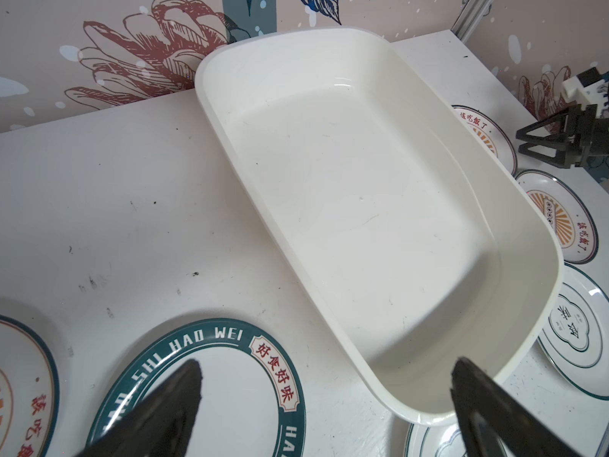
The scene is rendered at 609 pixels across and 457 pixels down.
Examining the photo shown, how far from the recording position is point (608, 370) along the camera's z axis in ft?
1.131

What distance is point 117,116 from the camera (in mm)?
372

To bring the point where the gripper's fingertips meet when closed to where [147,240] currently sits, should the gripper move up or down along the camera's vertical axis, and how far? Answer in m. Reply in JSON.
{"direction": "up", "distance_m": 0.036}

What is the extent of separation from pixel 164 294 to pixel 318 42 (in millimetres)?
390

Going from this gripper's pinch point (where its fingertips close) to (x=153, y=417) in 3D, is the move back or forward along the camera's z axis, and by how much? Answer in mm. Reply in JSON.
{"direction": "back", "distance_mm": 21}

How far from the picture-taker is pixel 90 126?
0.359 meters

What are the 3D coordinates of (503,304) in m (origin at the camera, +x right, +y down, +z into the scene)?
(0.261, 0.092, 0.317)

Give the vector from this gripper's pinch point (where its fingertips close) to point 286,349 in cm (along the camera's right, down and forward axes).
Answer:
(-2.6, 7.7, 20.0)

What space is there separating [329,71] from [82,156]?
37.4 centimetres

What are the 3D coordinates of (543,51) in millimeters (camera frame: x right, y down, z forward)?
(563, -388, 549)

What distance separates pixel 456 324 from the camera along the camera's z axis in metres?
0.330

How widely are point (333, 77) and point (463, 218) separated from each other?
1.037 ft

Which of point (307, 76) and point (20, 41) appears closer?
point (20, 41)

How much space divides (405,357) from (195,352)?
9.32 inches

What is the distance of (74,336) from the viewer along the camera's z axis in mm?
271

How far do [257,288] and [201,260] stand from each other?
0.239 ft

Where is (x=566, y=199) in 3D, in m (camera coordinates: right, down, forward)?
(0.529, -0.055, 0.472)

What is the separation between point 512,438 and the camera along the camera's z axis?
0.062 m

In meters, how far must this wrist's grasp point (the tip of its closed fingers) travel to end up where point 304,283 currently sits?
0.139

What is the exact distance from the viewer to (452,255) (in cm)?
37.4

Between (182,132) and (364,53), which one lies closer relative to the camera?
(182,132)

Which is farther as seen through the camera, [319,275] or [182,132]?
[182,132]

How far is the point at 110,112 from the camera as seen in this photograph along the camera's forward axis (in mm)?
373

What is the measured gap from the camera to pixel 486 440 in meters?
0.076

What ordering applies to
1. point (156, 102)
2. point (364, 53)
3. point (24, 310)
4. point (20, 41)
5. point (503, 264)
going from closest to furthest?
point (24, 310) < point (20, 41) < point (503, 264) < point (156, 102) < point (364, 53)

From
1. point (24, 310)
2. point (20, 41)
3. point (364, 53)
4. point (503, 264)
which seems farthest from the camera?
point (364, 53)

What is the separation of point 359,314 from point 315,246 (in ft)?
0.318
